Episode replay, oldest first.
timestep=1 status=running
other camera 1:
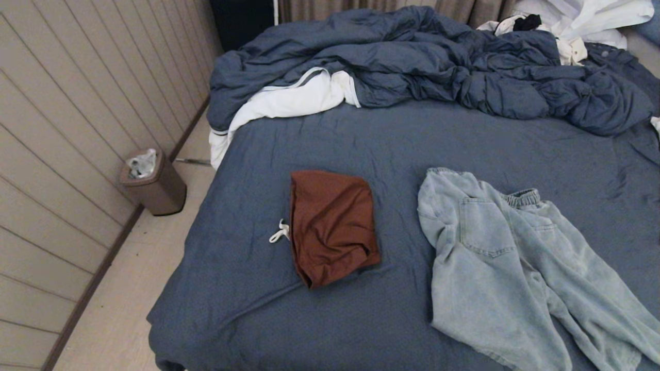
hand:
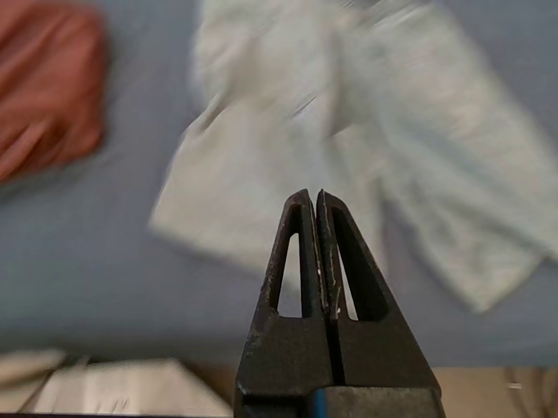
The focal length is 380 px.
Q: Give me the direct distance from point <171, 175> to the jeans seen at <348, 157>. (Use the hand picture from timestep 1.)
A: roughly 20.6 centimetres
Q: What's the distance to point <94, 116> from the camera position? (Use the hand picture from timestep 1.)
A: roughly 50.3 centimetres
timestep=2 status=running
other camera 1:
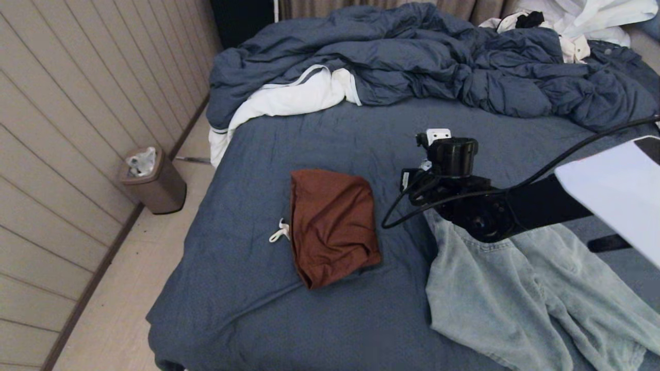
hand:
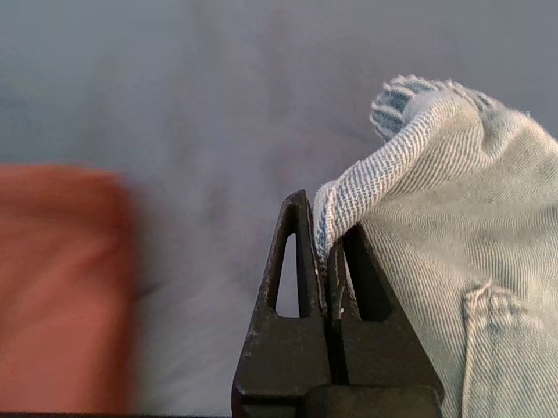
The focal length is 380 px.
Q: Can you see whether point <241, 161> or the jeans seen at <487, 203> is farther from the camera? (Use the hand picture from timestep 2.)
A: point <241, 161>
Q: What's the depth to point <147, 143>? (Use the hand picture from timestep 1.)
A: roughly 50.8 centimetres
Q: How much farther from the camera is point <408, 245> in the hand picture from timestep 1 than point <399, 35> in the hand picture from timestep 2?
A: 11.1 centimetres
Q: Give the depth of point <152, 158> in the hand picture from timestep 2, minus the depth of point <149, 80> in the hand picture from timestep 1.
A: -27.8 centimetres
